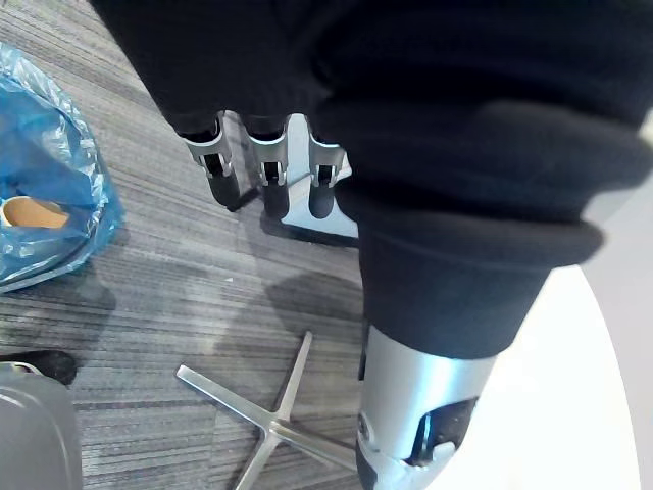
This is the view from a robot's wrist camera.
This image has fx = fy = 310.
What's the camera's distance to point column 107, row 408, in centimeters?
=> 51.6 centimeters
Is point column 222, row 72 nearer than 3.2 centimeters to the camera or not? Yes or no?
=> no
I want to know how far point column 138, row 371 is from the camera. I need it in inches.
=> 21.6 inches
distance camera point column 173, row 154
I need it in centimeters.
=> 67.8 centimeters
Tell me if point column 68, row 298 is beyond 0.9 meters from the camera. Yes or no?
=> no
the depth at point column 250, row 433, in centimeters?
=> 62.7 centimeters
